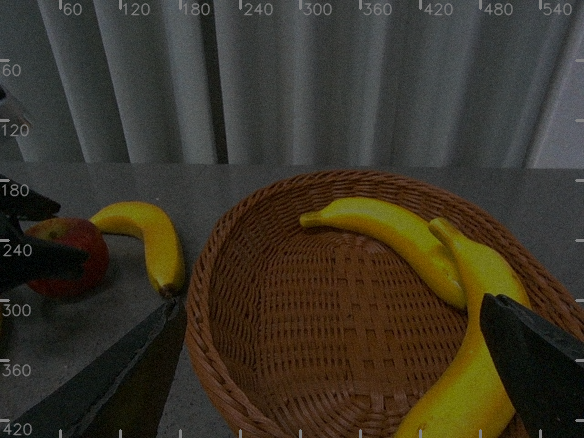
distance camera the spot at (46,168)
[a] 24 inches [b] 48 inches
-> a
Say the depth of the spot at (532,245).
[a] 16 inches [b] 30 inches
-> a
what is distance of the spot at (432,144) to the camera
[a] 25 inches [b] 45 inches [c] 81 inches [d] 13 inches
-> a
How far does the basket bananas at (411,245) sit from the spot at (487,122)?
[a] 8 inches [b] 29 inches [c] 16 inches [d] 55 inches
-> c
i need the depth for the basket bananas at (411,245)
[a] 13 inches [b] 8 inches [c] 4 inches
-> a
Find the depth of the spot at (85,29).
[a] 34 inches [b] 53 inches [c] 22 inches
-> c
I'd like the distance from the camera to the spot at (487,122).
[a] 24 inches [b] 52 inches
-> a
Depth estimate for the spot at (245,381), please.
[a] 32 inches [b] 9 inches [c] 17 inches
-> b
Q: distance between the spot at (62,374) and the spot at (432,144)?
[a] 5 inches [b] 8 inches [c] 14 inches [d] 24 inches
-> d
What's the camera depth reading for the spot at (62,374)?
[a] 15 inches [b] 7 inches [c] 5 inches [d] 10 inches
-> d
